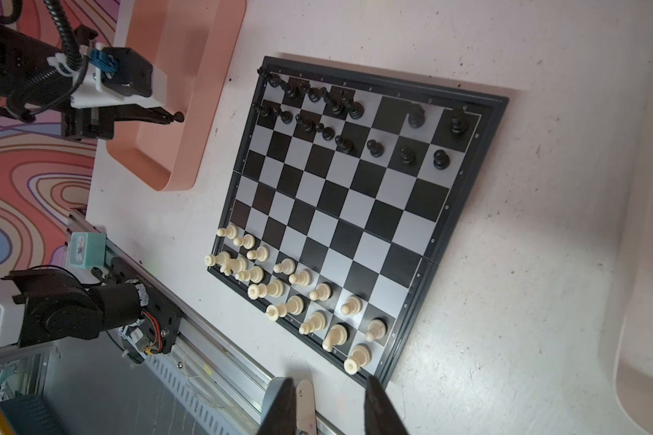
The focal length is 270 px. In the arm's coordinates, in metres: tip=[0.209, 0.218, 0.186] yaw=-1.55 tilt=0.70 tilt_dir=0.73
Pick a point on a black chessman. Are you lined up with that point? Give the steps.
Black chessman: at (415, 111)
Where the gripper would land, going straight down: (411, 307)
Error right in the picture ≈ 0.010 m
Error up in the picture ≈ 0.147 m
Picture right, in the arm's axes = (cos(yaw), sin(yaw)) = (cos(-1.55), sin(-1.55)) = (0.021, -1.000)
Picture up, in the arm's axes = (-sin(yaw), cos(yaw)) = (1.000, 0.021)
Move = error right × picture right + error up × picture up = 0.010 × (0.021, -1.000) + 0.147 × (1.000, 0.021) = (0.147, -0.007) m
Goal = tip + move = (0.209, 0.218) + (0.147, -0.007) = (0.356, 0.211) m
Distance to move = √(0.147² + (-0.007)²) = 0.147 m
Lined up (within 0.02 m)? 0.147 ≥ 0.02, so no
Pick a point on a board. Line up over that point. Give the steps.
Board: at (361, 215)
Where the gripper would land, going straight down: (411, 307)
Error right in the picture ≈ -0.043 m
Error up in the picture ≈ 0.076 m
Picture right, in the arm's axes = (cos(yaw), sin(yaw)) = (cos(-1.55), sin(-1.55)) = (0.021, -1.000)
Picture up, in the arm's axes = (-sin(yaw), cos(yaw)) = (1.000, 0.021)
Move = error right × picture right + error up × picture up = -0.043 × (0.021, -1.000) + 0.076 × (1.000, 0.021) = (0.075, 0.045) m
Goal = tip + move = (0.209, 0.218) + (0.075, 0.045) = (0.284, 0.263) m
Distance to move = √(0.075² + 0.045²) = 0.087 m
Lined up before moving (within 0.02 m)? 0.087 ≥ 0.02, so no
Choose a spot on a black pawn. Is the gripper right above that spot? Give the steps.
Black pawn: at (442, 160)
Where the gripper would land, going straight down: (411, 307)
Error right in the picture ≈ 0.028 m
Error up in the picture ≈ 0.109 m
Picture right, in the arm's axes = (cos(yaw), sin(yaw)) = (cos(-1.55), sin(-1.55)) = (0.021, -1.000)
Picture up, in the arm's axes = (-sin(yaw), cos(yaw)) = (1.000, 0.021)
Move = error right × picture right + error up × picture up = 0.028 × (0.021, -1.000) + 0.109 × (1.000, 0.021) = (0.110, -0.026) m
Goal = tip + move = (0.209, 0.218) + (0.110, -0.026) = (0.319, 0.192) m
Distance to move = √(0.110² + (-0.026)²) = 0.113 m
Lined up (within 0.02 m)? 0.113 ≥ 0.02, so no
